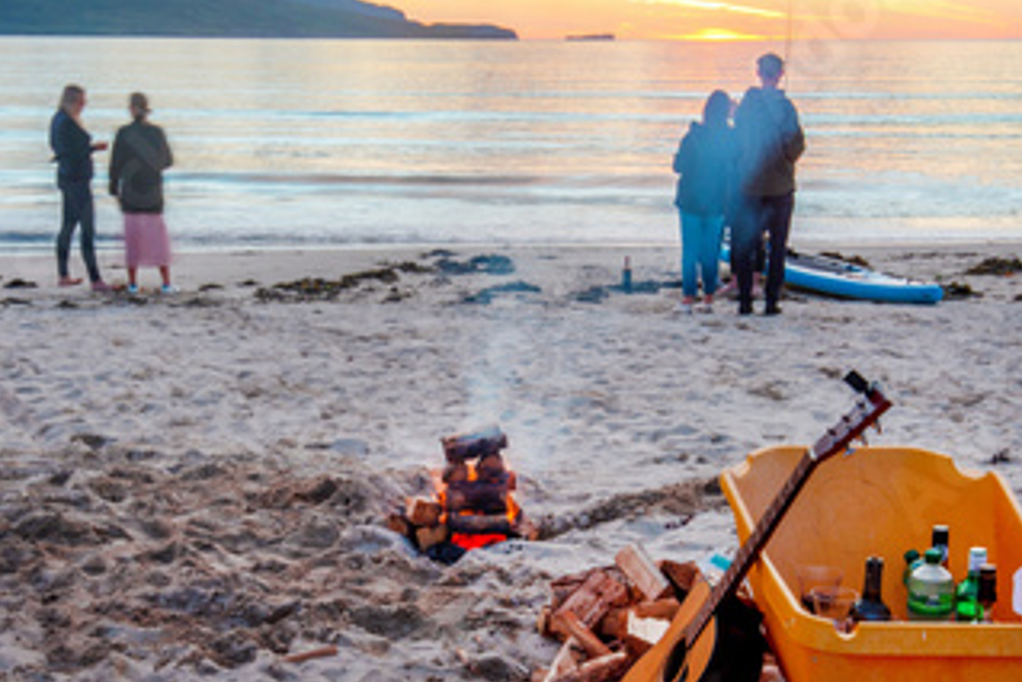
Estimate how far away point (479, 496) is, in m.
5.672
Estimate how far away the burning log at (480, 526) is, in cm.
555.9
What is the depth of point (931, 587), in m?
3.230
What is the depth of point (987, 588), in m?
3.213
